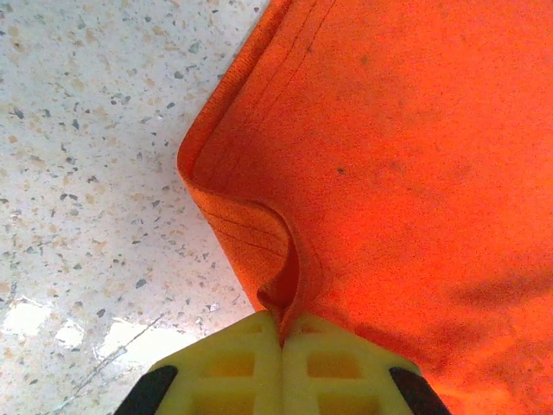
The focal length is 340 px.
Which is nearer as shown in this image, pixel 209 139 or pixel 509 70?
pixel 209 139

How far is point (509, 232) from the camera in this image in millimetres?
181

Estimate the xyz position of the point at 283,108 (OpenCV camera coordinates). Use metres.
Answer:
(0.003, -0.040, 0.138)

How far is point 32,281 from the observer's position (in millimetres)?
123

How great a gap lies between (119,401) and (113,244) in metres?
0.069

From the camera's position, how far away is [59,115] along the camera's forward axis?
116 mm

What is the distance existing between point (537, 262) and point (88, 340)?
231 mm

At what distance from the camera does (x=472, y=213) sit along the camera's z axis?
6.84 inches

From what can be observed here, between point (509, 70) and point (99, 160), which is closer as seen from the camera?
point (99, 160)

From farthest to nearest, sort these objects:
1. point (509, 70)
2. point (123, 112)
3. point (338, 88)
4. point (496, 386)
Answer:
point (496, 386)
point (509, 70)
point (338, 88)
point (123, 112)

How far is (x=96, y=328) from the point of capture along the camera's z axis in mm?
132

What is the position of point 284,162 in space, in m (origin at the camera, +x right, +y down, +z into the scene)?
(0.003, -0.019, 0.142)

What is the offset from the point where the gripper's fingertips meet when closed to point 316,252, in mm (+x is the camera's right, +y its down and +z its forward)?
(17, -14, 58)

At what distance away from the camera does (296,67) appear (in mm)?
137

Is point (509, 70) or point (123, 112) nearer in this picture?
point (123, 112)

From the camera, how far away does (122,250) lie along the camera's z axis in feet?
0.425

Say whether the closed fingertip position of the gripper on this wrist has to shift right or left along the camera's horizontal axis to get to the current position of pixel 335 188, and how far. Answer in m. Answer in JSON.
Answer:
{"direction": "right", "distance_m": 0.025}

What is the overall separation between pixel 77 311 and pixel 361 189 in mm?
128

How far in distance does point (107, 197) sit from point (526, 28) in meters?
0.204

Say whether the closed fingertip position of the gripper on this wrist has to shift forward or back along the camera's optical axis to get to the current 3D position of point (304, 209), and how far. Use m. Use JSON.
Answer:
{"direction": "forward", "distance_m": 0.054}

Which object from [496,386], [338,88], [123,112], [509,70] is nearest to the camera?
[123,112]

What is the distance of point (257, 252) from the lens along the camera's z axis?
12.4cm

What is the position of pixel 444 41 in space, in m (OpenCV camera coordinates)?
(0.077, -0.076, 0.152)

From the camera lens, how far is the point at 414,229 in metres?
0.165

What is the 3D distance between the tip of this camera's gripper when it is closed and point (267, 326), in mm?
14

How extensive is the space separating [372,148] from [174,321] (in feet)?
0.376
